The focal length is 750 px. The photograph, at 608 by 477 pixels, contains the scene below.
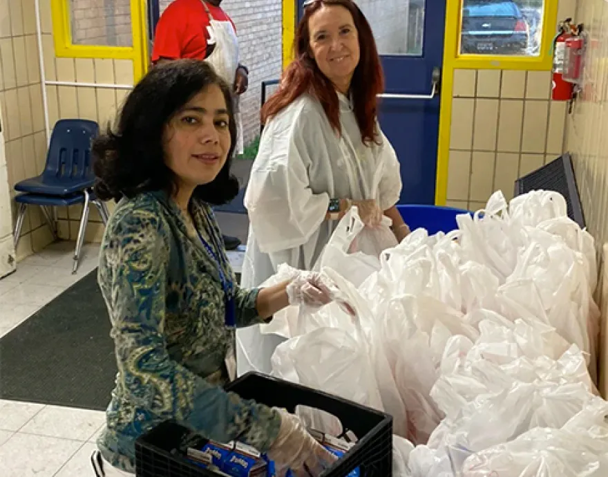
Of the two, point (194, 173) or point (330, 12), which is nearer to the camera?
point (194, 173)

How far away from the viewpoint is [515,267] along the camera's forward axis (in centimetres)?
151

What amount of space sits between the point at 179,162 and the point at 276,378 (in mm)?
398

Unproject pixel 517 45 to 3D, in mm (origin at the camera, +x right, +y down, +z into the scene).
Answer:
(1136, -1029, 3994)

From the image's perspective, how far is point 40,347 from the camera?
350 centimetres

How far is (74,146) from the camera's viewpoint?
4.58 meters

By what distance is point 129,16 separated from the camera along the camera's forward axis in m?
4.51

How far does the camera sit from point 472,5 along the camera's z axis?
401 cm

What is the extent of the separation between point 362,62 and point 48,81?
9.65 feet

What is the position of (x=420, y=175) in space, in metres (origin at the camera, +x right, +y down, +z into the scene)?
(0.67, -0.36, 4.29)

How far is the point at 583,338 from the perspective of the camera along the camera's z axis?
4.23ft

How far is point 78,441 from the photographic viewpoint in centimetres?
275

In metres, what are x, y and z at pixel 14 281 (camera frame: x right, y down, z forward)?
(-1.67, 0.24, 4.31)

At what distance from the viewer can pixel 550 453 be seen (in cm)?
86

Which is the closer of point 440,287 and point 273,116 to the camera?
point 440,287

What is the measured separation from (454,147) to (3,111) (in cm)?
263

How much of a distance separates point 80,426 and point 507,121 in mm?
2675

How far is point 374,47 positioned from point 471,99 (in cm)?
180

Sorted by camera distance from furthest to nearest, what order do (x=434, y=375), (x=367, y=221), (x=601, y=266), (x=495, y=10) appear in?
(x=495, y=10) → (x=367, y=221) → (x=601, y=266) → (x=434, y=375)

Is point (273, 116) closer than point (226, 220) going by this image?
Yes

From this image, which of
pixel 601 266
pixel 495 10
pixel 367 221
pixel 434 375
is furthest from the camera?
pixel 495 10

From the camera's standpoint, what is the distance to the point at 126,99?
1281 millimetres

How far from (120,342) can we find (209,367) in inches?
9.3
